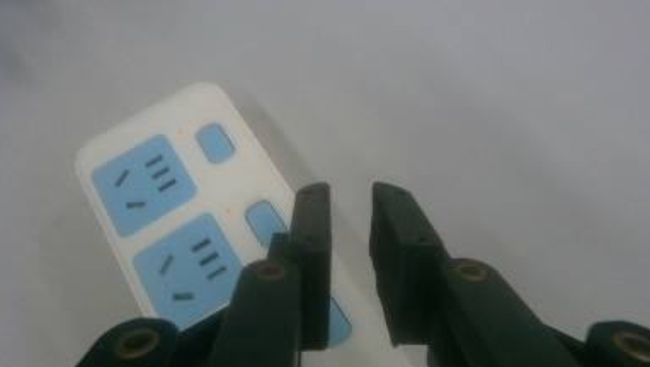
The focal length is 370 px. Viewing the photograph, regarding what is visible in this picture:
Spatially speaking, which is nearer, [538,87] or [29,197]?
[29,197]

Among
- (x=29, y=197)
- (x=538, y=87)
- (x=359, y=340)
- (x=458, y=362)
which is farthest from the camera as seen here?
(x=538, y=87)

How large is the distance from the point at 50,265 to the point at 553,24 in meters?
0.289

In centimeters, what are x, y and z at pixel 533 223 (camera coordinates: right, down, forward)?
(9.7, 1.9, 17.3)

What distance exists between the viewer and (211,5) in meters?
0.216

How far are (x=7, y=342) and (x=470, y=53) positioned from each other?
26.1 cm

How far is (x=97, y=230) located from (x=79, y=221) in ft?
0.035

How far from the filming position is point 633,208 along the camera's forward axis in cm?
17.7

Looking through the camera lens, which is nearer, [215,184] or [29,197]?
[215,184]

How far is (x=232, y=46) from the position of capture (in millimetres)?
206

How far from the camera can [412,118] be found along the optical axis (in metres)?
0.191

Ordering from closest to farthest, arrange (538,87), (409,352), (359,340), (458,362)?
1. (458,362)
2. (359,340)
3. (409,352)
4. (538,87)

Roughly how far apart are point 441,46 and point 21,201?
0.229 m

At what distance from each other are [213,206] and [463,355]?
0.357 ft

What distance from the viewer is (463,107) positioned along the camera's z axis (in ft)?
0.634

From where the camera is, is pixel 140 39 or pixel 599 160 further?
pixel 140 39

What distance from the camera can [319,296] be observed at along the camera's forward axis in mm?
76

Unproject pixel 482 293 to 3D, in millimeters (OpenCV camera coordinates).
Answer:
(27, 19, 65)

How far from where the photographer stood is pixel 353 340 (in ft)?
0.423

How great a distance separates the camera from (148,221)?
0.142m

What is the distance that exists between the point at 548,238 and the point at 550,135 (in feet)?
0.178

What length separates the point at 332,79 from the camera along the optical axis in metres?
0.199

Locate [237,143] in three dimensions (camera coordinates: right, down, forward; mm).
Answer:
(-37, -17, 154)
